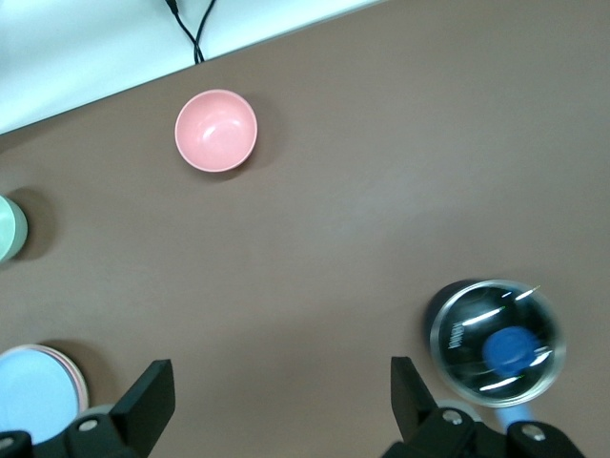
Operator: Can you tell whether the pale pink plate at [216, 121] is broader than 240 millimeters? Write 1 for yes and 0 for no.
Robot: 0
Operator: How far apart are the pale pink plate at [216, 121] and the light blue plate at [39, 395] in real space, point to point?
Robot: About 550 millimeters apart.
